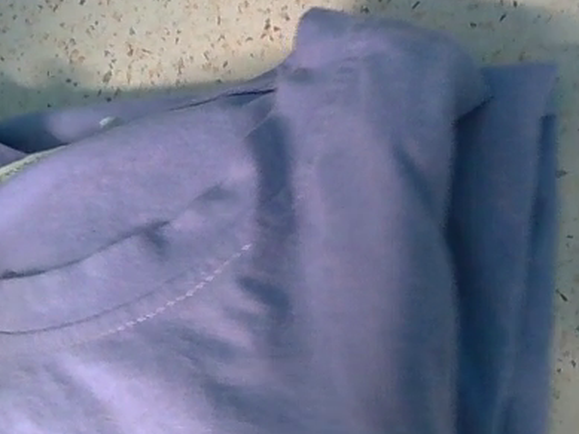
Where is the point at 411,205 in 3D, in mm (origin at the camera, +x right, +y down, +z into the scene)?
(28, -2, 132)

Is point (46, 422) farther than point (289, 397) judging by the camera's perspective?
Yes

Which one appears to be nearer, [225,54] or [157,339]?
[157,339]

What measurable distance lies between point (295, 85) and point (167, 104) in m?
0.078

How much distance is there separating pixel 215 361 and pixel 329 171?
55mm

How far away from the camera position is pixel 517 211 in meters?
0.144

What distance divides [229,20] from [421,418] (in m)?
0.156

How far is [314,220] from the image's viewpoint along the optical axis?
5.61 inches

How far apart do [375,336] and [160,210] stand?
7.3 centimetres

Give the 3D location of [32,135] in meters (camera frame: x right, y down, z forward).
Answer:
(-0.099, -0.031, 0.238)

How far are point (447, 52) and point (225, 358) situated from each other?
3.62 inches

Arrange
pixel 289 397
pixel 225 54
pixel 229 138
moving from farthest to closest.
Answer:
pixel 225 54 → pixel 229 138 → pixel 289 397

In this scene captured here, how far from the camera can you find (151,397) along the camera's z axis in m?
0.151

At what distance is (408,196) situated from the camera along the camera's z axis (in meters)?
0.133

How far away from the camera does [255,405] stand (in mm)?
137

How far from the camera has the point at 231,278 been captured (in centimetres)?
14.8

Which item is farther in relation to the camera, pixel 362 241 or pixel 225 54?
pixel 225 54

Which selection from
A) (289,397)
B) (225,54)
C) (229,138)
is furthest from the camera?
(225,54)

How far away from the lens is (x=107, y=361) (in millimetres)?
160

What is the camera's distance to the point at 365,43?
0.485 feet

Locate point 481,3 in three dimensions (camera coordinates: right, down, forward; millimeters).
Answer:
(56, -62, 169)

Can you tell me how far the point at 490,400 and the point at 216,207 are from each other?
0.085 meters

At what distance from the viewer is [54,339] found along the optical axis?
171mm
